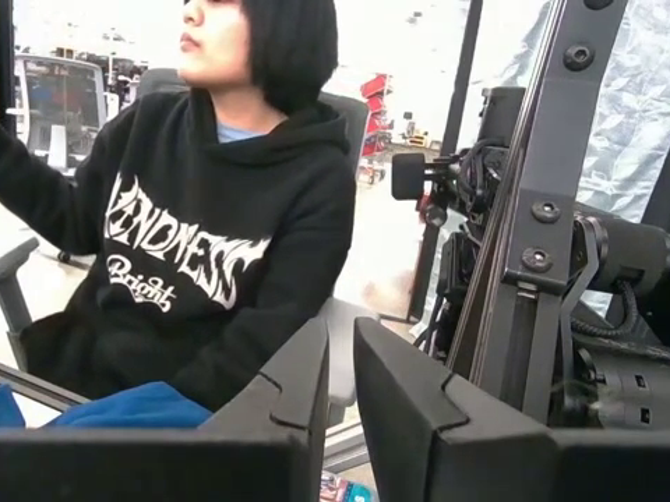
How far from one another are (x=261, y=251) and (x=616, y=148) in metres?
1.532

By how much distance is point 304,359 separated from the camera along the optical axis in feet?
0.264

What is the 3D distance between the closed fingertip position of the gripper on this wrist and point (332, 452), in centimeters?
18.7

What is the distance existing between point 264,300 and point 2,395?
0.239 m

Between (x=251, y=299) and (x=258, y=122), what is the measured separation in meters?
0.213

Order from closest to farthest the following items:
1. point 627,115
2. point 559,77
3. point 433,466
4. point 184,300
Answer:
point 433,466, point 559,77, point 184,300, point 627,115

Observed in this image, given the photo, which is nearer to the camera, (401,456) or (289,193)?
(401,456)

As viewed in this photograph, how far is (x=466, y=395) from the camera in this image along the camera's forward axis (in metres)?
0.069

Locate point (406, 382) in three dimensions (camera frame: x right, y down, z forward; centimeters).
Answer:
(1.1, 2.1, 7.2)

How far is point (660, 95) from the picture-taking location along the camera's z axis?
1521 millimetres

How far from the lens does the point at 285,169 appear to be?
0.493 m

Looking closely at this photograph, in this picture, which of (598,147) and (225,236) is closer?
(225,236)

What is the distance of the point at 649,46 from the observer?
149.1 centimetres

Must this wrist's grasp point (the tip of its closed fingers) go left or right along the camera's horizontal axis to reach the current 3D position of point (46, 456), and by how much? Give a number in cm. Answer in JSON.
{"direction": "left", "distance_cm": 2.4}

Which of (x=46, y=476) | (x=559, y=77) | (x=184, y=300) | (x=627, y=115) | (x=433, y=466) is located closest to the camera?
(x=46, y=476)

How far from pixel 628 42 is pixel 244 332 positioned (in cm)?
164.1

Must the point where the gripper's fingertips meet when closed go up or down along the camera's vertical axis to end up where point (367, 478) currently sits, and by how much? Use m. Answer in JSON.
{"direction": "down", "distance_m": 0.109}

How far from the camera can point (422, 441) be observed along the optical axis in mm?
65

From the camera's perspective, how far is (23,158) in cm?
54.4

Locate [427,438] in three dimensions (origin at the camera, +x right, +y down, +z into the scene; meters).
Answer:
(0.013, 0.026, 0.062)

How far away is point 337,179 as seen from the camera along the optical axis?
501 millimetres

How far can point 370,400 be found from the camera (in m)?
0.090

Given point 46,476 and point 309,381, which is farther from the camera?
point 309,381

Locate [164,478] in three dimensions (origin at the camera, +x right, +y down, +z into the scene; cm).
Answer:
(-1.3, 1.8, 3.4)

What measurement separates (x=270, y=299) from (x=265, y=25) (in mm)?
293

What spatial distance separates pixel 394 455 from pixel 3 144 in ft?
2.102

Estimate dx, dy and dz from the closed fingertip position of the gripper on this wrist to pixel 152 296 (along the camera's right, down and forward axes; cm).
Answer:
(-19.4, 2.8, 35.3)
